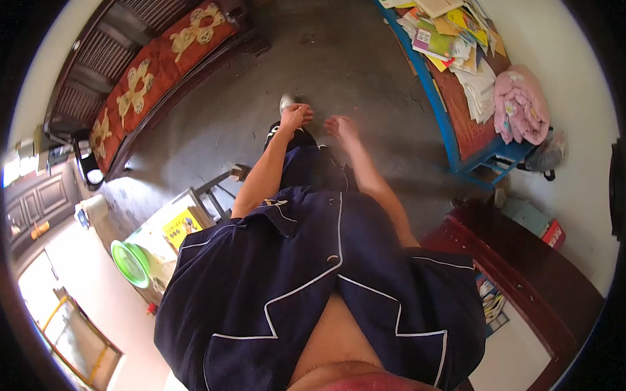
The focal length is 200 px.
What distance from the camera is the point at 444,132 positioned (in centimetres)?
86.4

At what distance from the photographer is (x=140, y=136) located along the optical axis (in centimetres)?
110.5

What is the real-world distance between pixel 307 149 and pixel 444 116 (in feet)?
2.534

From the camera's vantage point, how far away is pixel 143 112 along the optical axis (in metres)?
0.863

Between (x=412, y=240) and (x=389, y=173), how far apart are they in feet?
3.733

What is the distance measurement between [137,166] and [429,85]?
7.043ft

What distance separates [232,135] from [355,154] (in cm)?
108.3

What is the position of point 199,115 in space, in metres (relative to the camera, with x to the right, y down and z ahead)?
(-0.783, -0.547, 1.157)

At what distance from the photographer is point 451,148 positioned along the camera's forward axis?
873 millimetres

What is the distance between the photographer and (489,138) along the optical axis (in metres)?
0.845

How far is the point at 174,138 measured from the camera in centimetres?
118.7

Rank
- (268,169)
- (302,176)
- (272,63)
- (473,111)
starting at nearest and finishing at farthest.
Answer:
(268,169) < (302,176) < (473,111) < (272,63)

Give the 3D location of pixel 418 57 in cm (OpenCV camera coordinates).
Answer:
(52.4, -68.3, 73.5)

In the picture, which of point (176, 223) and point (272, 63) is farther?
point (272, 63)

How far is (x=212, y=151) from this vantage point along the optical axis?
1.295m

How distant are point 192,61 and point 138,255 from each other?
118.6 cm

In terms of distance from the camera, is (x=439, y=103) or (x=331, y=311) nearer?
(x=331, y=311)

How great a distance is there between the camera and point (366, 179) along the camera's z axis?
1.462ft

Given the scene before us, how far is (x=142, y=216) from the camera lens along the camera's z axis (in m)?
1.405

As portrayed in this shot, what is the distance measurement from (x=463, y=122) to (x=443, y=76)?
0.879 feet

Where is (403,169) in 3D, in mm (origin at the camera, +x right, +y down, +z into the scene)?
(650, -185, 1357)

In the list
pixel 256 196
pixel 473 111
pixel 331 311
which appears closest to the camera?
pixel 331 311
